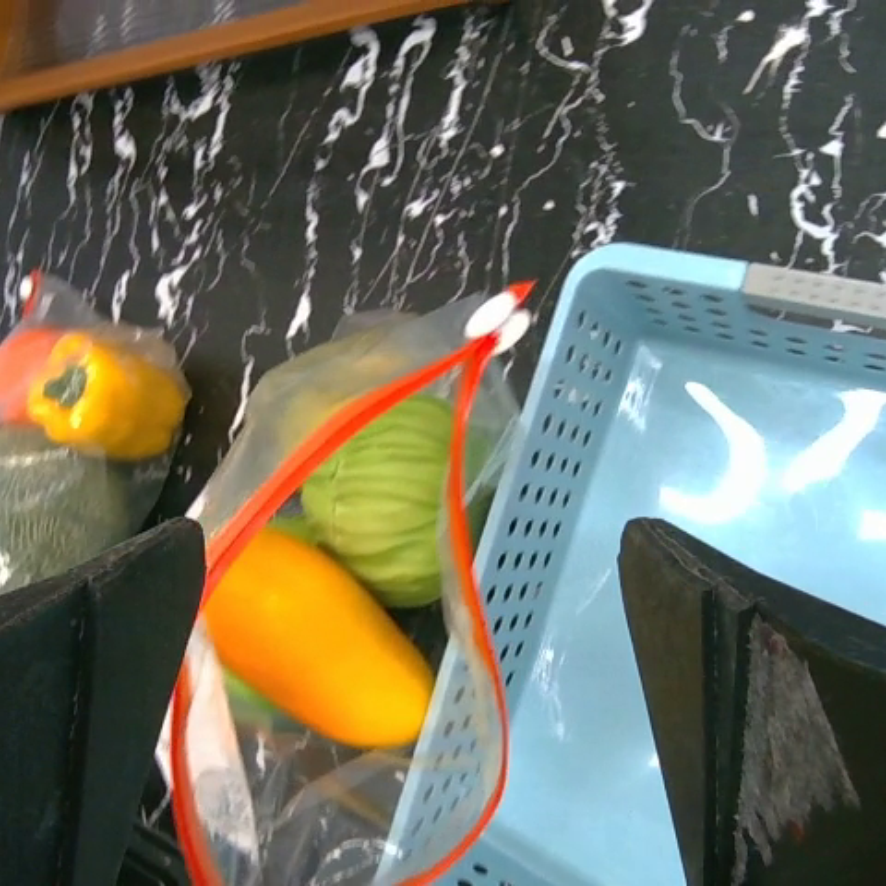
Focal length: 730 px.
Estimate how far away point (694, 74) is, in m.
0.355
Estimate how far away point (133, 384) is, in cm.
43.5
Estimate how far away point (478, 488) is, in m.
0.301
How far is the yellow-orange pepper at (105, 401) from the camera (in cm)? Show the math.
True size: about 6.4 cm
Opposite edges: (88, 450), (125, 350)
Size in pixels = sqrt((125 - 88)^2 + (450 - 350)^2) = 107 px
Distance = focal length * true size / size in pixels = 730 * 6.4 / 107 = 43.7 cm
